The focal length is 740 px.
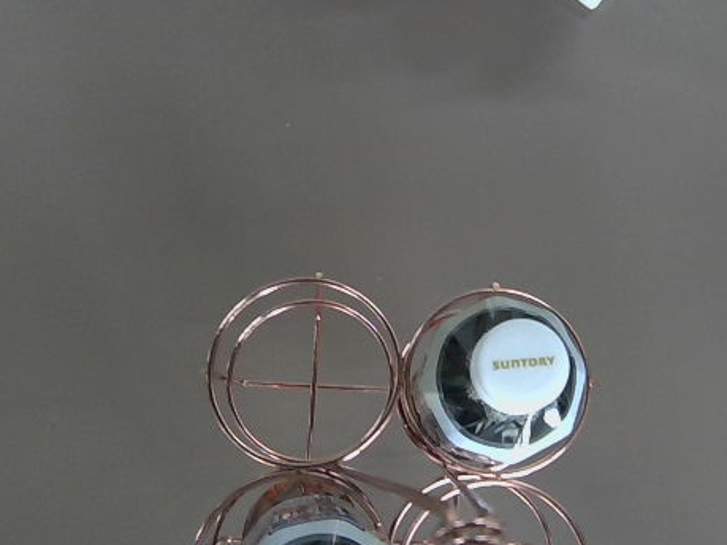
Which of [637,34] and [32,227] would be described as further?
[637,34]

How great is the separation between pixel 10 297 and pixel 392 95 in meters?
0.308

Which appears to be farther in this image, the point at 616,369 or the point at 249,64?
the point at 249,64

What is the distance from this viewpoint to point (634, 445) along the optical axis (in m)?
0.519

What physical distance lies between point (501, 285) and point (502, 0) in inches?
8.91

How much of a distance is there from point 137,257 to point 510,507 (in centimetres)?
31.8

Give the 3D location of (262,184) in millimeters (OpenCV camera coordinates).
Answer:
(-74, -64, 546)

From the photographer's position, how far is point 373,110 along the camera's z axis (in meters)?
0.558

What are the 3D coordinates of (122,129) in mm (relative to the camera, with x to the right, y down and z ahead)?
(-174, -104, 551)

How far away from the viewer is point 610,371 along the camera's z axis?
20.78 inches

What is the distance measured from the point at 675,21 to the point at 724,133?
0.099 m

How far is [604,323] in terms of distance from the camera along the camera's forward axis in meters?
0.534

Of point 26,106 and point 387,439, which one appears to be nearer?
point 387,439

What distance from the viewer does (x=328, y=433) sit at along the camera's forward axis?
20.36 inches

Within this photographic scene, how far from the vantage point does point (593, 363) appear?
1.736 ft

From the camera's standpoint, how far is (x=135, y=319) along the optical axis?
52.7 centimetres

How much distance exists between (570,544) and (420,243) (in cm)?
23.9

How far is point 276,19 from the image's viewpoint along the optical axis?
1.865ft

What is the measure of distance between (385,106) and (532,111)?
11.3cm

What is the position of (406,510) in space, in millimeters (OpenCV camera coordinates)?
(29, 163, 499)

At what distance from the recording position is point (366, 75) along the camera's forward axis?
22.16 inches
